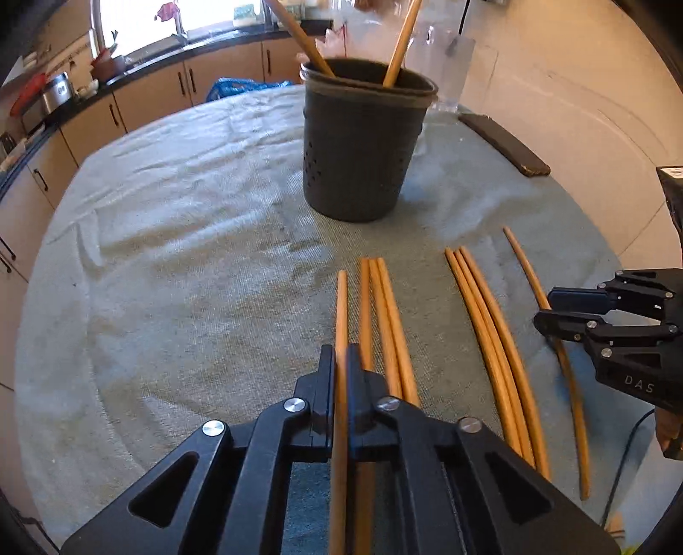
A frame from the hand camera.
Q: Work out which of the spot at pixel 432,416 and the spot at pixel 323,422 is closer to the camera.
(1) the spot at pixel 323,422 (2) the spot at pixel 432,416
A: 1
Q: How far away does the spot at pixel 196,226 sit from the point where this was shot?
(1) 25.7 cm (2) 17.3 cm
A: 2
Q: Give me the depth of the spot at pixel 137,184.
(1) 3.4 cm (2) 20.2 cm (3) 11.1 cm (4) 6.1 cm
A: 2
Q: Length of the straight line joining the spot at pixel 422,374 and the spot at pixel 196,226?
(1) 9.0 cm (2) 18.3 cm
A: 2
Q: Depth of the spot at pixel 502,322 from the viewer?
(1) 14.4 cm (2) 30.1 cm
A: 1
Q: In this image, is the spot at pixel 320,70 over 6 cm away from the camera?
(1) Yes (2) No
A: 1
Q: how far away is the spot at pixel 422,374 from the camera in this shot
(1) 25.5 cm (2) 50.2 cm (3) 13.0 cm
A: 3
